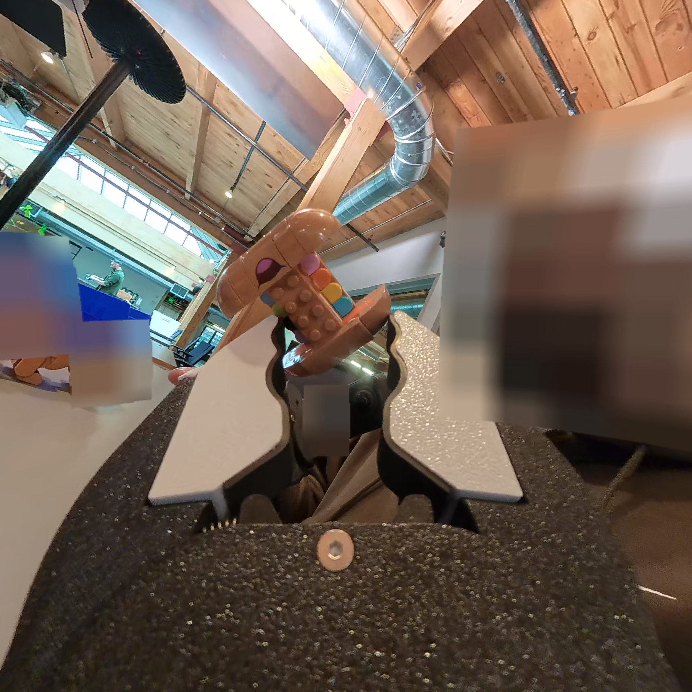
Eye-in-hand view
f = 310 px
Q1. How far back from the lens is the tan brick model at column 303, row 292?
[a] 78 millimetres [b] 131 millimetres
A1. b

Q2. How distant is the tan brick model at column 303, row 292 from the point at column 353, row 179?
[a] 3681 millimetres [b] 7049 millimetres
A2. a

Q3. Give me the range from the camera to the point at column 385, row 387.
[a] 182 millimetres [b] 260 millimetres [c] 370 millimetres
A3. b

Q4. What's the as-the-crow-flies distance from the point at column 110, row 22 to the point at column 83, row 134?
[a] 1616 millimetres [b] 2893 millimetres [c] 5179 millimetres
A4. c

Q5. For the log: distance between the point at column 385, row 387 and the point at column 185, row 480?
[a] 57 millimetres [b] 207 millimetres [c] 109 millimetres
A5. b

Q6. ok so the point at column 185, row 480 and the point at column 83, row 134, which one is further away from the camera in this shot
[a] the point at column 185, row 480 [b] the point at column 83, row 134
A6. b

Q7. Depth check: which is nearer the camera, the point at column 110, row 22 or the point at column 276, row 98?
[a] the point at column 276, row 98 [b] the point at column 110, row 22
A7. b

